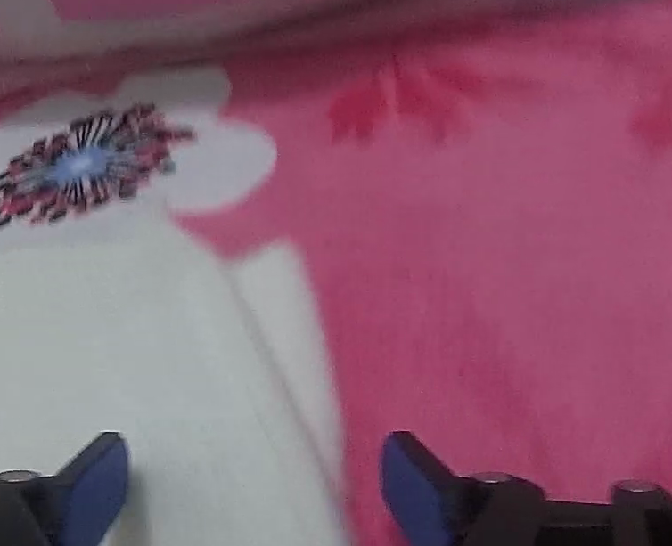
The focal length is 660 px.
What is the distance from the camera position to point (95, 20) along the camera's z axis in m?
0.392

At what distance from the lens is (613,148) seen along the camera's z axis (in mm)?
318

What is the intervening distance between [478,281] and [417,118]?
0.464ft

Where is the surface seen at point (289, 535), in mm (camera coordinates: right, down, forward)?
(-8, 52, 125)

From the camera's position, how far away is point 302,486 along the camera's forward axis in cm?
14.4

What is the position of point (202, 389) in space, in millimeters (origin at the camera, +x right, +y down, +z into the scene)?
(-35, 31, 173)

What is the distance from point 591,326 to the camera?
22.3 cm

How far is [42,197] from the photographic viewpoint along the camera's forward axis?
358 millimetres

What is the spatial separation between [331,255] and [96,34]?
0.833 feet

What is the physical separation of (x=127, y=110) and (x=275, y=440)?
13.04 inches

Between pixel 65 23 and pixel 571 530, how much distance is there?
1.398 feet

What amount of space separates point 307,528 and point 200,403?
5.5 centimetres

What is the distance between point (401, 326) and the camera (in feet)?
0.773

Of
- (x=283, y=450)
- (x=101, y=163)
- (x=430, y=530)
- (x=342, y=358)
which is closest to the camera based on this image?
(x=430, y=530)

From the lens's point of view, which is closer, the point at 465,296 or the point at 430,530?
the point at 430,530

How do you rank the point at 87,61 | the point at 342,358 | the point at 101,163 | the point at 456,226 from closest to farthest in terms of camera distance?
the point at 342,358
the point at 456,226
the point at 101,163
the point at 87,61

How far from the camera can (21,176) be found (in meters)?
0.385

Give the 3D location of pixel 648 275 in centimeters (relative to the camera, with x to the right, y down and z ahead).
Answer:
(12.2, 0.0, 24.0)

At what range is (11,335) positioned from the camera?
0.206 meters

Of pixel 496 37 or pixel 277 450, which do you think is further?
pixel 496 37

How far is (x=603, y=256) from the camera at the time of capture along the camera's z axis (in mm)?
253

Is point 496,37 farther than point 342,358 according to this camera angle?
Yes

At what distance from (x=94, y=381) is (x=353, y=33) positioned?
13.29 inches
